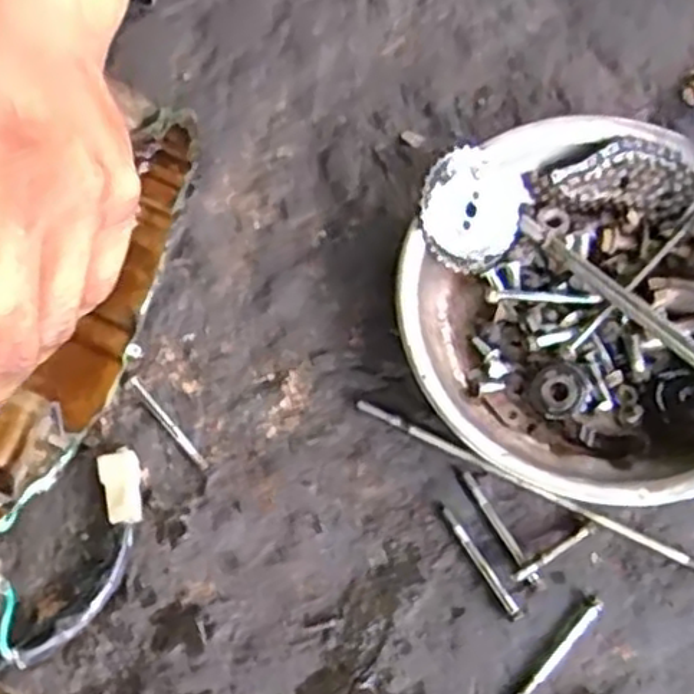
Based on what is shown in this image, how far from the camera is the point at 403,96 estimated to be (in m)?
0.54

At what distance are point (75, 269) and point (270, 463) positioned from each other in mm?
202

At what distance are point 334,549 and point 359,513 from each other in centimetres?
2.3

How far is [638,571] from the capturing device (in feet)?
1.44

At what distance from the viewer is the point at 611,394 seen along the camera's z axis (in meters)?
0.47

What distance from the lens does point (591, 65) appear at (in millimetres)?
555

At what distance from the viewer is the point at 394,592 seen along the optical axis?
422mm

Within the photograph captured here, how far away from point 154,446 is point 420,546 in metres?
0.15

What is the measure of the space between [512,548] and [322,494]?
100 mm

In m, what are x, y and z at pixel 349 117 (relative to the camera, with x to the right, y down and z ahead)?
(0.000, -0.131, 0.525)

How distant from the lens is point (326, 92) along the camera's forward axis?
1.735 ft

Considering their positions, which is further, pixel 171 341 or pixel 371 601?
pixel 171 341

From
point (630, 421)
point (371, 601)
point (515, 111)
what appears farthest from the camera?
point (515, 111)

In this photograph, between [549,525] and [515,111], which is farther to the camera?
[515,111]

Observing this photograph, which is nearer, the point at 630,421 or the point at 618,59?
the point at 630,421

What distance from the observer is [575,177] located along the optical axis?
0.50 metres

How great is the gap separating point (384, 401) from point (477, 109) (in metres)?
0.20

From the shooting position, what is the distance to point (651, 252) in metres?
0.49

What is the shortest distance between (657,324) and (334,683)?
0.808ft

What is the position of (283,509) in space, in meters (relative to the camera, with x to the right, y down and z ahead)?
(-0.033, 0.085, 0.435)

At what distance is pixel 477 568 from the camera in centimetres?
42.7

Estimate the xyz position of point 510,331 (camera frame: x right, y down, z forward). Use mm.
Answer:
(88, -6, 474)

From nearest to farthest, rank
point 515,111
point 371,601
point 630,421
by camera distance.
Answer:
1. point 371,601
2. point 630,421
3. point 515,111
